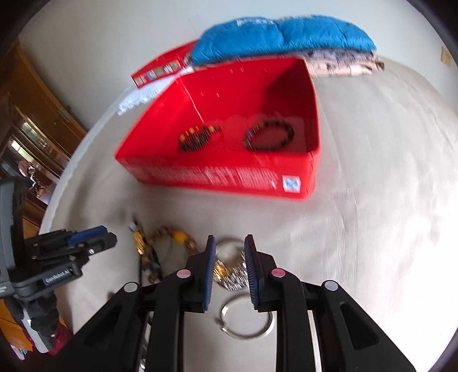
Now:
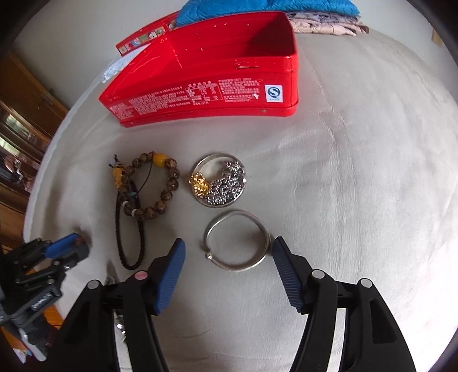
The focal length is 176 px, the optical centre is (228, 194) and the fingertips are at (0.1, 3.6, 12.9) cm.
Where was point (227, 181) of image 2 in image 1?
[242, 271]
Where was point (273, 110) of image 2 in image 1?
[289, 195]
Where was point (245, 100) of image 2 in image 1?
[263, 187]
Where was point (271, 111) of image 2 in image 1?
[287, 196]
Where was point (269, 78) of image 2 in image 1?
[287, 171]
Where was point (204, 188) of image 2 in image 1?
[221, 273]
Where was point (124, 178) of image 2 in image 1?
[146, 247]
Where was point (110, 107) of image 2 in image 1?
[126, 166]
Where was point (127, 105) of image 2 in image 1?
[144, 170]
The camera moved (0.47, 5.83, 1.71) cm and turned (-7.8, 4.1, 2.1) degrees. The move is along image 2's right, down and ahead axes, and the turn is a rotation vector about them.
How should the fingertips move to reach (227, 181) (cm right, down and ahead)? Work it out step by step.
Match in image 1: (242, 271)
Lens distortion: too large to triangulate
Estimated depth ≈ 13.5 cm
Right of the camera = (x - centre x) * depth / focal length = (227 - 228) * 13.5 / 176 = -0.1 cm
Down from the camera = (y - centre y) * depth / focal length = (181 - 194) * 13.5 / 176 = -1.0 cm
Offset = (right, down, depth) - fingertips = (-0.1, -1.0, 13.5) - (0.1, 3.6, 12.9) = (-0.2, -4.6, 0.6) cm
Between the fingers? no
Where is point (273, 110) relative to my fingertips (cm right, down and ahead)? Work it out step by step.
Match in image 1: (289, 195)
Lens distortion: too large to triangulate
Estimated depth ≈ 15.2 cm
Right of the camera ≈ 4.3 cm
Down from the camera ≈ -8.1 cm
Offset = (right, down, depth) - fingertips = (4.3, -8.1, 15.2) - (0.1, 3.6, 12.9) = (4.2, -11.7, 2.3) cm
Between the fingers? no
